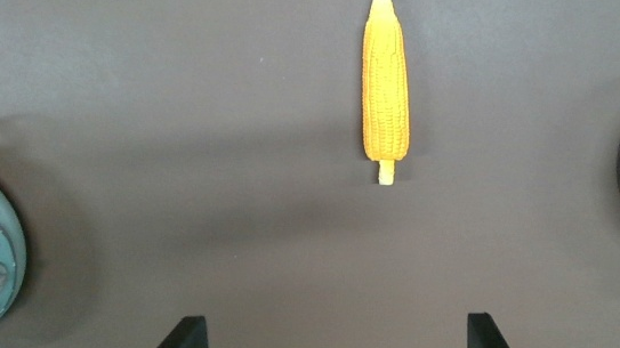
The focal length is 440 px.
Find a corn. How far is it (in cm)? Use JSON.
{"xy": [384, 57], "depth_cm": 45.6}
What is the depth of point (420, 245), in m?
0.54
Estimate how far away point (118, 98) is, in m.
0.51
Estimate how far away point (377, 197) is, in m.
0.53
